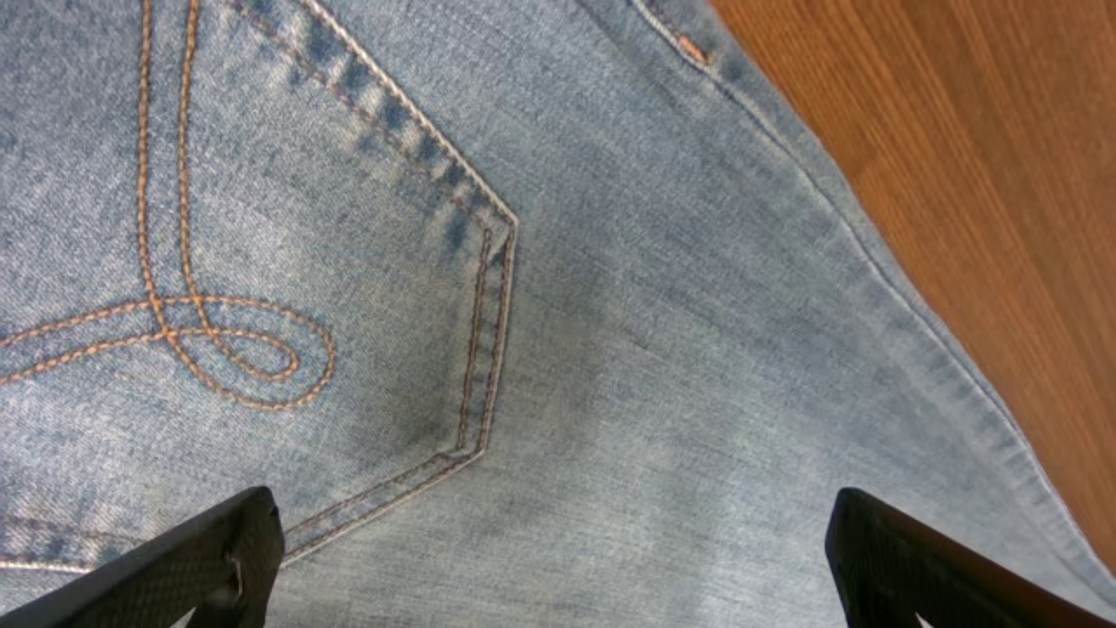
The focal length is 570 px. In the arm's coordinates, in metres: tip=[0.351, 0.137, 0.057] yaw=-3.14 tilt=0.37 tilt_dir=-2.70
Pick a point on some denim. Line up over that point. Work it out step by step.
Denim: pixel (450, 276)
Spot straight below the gripper: (472, 363)
Error right in the picture ≈ -0.005 m
Error up in the picture ≈ 0.026 m
Picture right, in the arm's axes = (cos(yaw), sin(yaw)) = (cos(-3.14), sin(-3.14)) = (-1.000, -0.002)
Picture up, in the arm's axes = (-sin(yaw), cos(yaw)) = (0.002, -1.000)
Move = error right × picture right + error up × picture up = -0.005 × (-1.000, -0.002) + 0.026 × (0.002, -1.000) = (0.005, -0.026) m
Target = tip + move = (0.351, 0.137) + (0.005, -0.026) = (0.356, 0.111) m
Distance to move = √(0.005² + (-0.026)²) = 0.026 m
Lined up already (within 0.02 m)? 0.026 ≥ 0.02, so no
